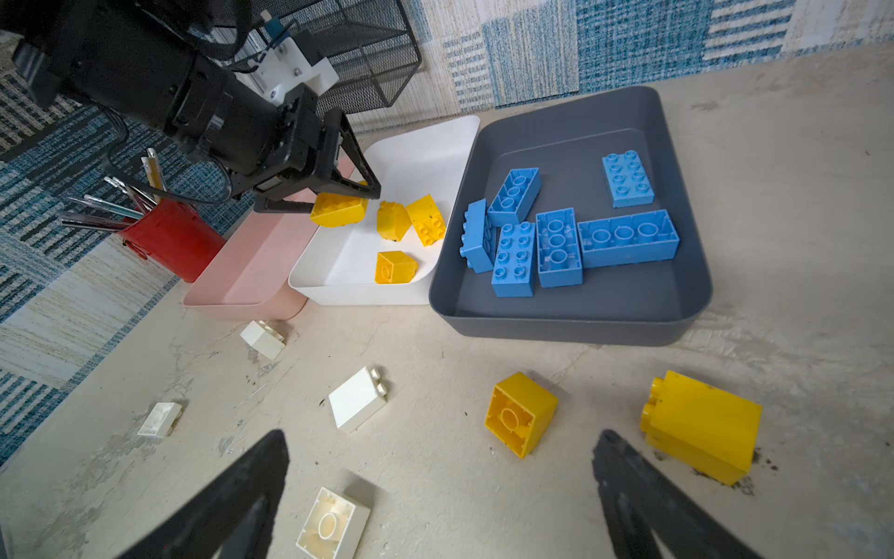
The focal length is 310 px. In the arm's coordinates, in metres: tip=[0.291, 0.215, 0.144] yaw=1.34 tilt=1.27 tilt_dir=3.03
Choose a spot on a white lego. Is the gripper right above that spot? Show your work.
White lego: at (336, 519)
Spot straight below the gripper: (520, 528)
Offset right in the picture ≈ -0.112 m
Offset up in the picture ≈ 0.009 m
Picture right, in the arm's axes = (cos(yaw), sin(yaw)) = (cos(1.34), sin(1.34)) = (0.229, 0.973)
Picture up, in the arm's axes = (-sin(yaw), cos(yaw)) = (-0.973, 0.229)
Move = offset right × picture right + offset up × picture up = -0.112 × (0.229, 0.973) + 0.009 × (-0.973, 0.229) = (-0.034, -0.107) m
Target = tip + move = (0.291, 0.215) + (-0.034, -0.107) = (0.257, 0.108) m
Length of the move = √((-0.034)² + (-0.107)²) = 0.112 m
Lined up (within 0.02 m)? 0.112 ≥ 0.02, so no
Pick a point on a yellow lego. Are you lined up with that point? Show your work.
Yellow lego: at (700, 424)
Spot straight below the gripper: (520, 528)
Offset right in the picture ≈ 0.100 m
Offset up in the picture ≈ 0.029 m
Picture right, in the arm's axes = (cos(yaw), sin(yaw)) = (cos(1.34), sin(1.34)) = (0.229, 0.973)
Picture up, in the arm's axes = (-sin(yaw), cos(yaw)) = (-0.973, 0.229)
Move = offset right × picture right + offset up × picture up = 0.100 × (0.229, 0.973) + 0.029 × (-0.973, 0.229) = (-0.005, 0.104) m
Target = tip + move = (0.291, 0.215) + (-0.005, 0.104) = (0.286, 0.319) m
Length of the move = √((-0.005)² + 0.104²) = 0.104 m
Lined up (within 0.02 m)? 0.104 ≥ 0.02, so no
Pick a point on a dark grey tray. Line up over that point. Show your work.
Dark grey tray: at (634, 303)
Spot straight below the gripper: (520, 528)
Offset right in the picture ≈ 0.107 m
Offset up in the picture ≈ 0.117 m
Picture right, in the arm's axes = (cos(yaw), sin(yaw)) = (cos(1.34), sin(1.34)) = (0.229, 0.973)
Picture up, in the arm's axes = (-sin(yaw), cos(yaw)) = (-0.973, 0.229)
Move = offset right × picture right + offset up × picture up = 0.107 × (0.229, 0.973) + 0.117 × (-0.973, 0.229) = (-0.089, 0.131) m
Target = tip + move = (0.291, 0.215) + (-0.089, 0.131) = (0.202, 0.346) m
Length of the move = √((-0.089)² + 0.131²) = 0.158 m
Lined up to begin with (within 0.02 m)? 0.158 ≥ 0.02, so no
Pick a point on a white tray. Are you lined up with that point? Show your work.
White tray: at (417, 161)
Spot straight below the gripper: (520, 528)
Offset right in the picture ≈ -0.076 m
Offset up in the picture ≈ 0.429 m
Picture right, in the arm's axes = (cos(yaw), sin(yaw)) = (cos(1.34), sin(1.34)) = (0.229, 0.973)
Picture up, in the arm's axes = (-sin(yaw), cos(yaw)) = (-0.973, 0.229)
Move = offset right × picture right + offset up × picture up = -0.076 × (0.229, 0.973) + 0.429 × (-0.973, 0.229) = (-0.435, 0.024) m
Target = tip + move = (0.291, 0.215) + (-0.435, 0.024) = (-0.144, 0.239) m
Length of the move = √((-0.435)² + 0.024²) = 0.436 m
Lined up (within 0.02 m)? 0.436 ≥ 0.02, so no
